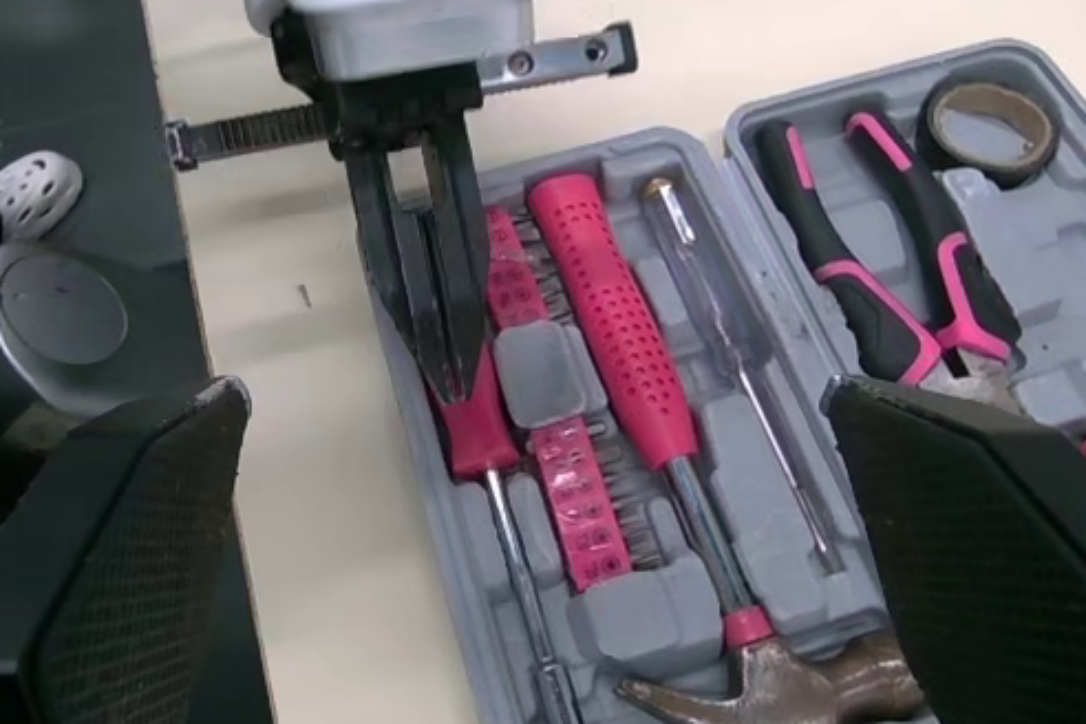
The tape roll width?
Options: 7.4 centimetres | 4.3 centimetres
4.3 centimetres
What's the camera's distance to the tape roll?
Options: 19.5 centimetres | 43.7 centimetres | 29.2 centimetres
29.2 centimetres
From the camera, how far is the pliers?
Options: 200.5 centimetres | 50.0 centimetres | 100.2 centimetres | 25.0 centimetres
25.0 centimetres
